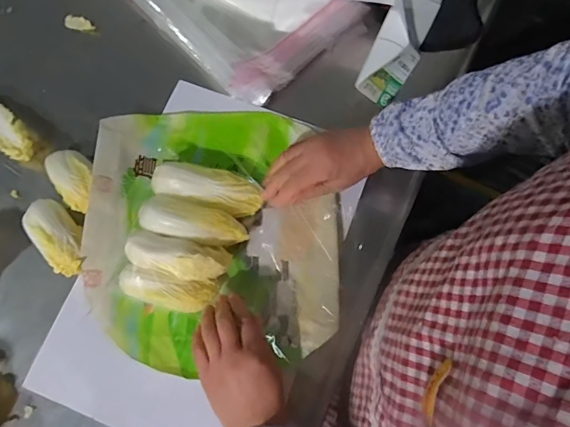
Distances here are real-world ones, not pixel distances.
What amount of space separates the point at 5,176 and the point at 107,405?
1.062ft

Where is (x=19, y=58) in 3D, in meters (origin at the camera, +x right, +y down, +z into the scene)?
(-0.380, -0.222, 0.601)

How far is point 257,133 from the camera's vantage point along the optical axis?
0.565 m

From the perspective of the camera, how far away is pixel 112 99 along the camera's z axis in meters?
0.592

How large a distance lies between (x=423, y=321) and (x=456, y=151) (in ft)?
0.748

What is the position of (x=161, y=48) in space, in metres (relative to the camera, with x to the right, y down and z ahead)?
(-0.179, -0.238, 0.607)

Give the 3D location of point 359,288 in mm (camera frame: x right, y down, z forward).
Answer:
(92, 92, 521)

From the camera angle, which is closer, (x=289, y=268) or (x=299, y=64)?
(x=289, y=268)

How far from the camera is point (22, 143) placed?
53.4cm

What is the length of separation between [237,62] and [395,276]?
0.333 metres

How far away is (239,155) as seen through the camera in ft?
1.852

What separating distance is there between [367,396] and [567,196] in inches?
11.31

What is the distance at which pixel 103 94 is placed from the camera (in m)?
0.594

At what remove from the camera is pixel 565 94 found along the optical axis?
344mm

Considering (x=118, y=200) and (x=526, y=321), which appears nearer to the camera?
(x=526, y=321)

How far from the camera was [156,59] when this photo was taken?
1.979ft

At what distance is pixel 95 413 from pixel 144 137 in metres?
0.336

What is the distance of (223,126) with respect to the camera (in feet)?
1.868

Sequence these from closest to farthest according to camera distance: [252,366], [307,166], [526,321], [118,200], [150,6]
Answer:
[526,321]
[252,366]
[307,166]
[118,200]
[150,6]

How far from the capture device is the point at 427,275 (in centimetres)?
30.8

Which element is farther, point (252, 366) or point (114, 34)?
point (114, 34)

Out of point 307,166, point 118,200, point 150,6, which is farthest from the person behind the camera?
point 150,6

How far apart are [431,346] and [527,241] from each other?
0.094m
